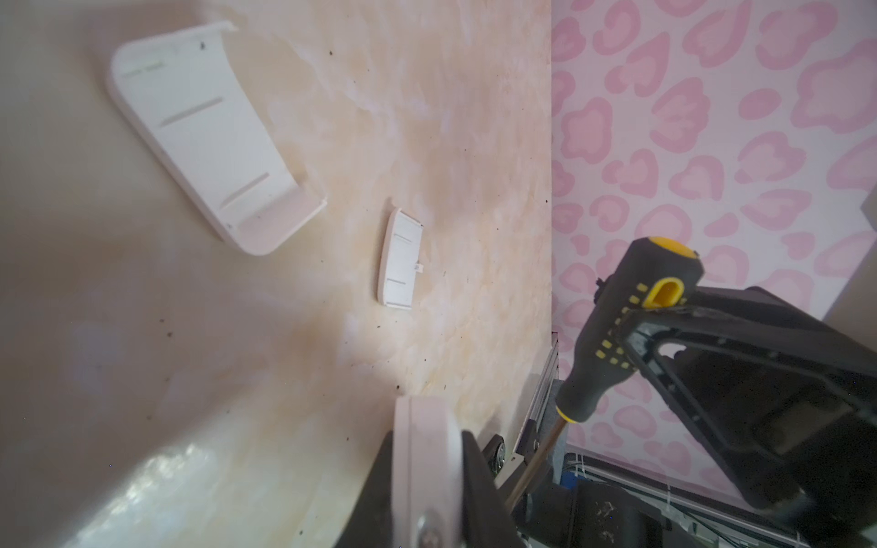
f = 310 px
Seen from the wrist camera, the screwdriver at (656, 276) is offset from the fingertips by 9 centimeters to the right.
The screwdriver at (656, 276) lies ahead of the gripper tips, along the gripper axis, by 4 centimeters.
To be aimed dead at the screwdriver at (656, 276), I should move in my camera view up.
